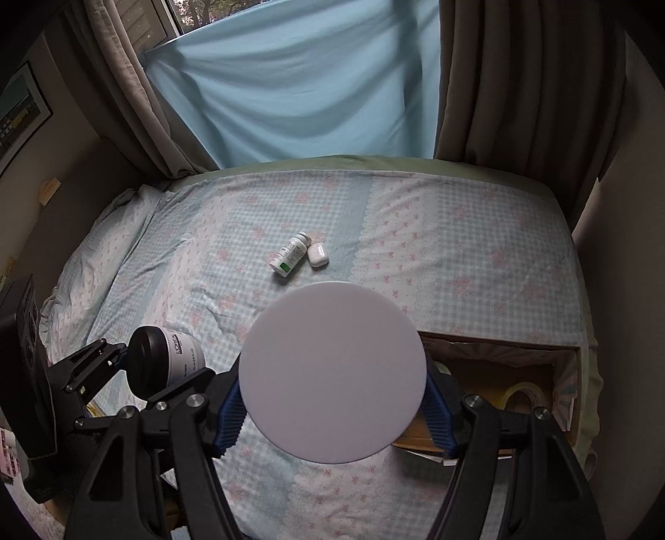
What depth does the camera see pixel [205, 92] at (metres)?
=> 0.783
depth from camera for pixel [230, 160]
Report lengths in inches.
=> 45.4
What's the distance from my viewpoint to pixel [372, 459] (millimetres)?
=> 359
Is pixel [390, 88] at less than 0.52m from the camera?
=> No.
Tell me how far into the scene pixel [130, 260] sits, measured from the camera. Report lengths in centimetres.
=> 79.2
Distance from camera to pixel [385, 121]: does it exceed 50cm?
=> Yes.
